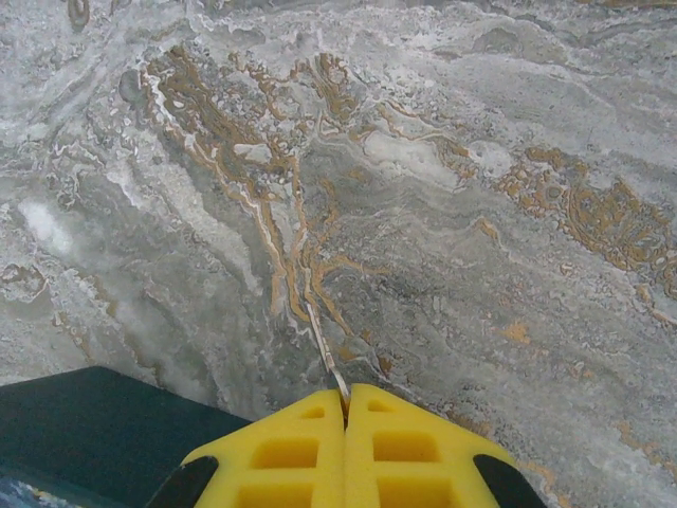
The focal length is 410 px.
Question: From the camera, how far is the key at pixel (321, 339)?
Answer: Approx. 6.2 in.

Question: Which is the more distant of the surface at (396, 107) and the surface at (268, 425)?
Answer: The surface at (396, 107).

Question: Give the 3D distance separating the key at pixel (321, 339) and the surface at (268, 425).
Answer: Approx. 3.3 in.

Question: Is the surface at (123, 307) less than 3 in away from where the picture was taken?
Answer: No.

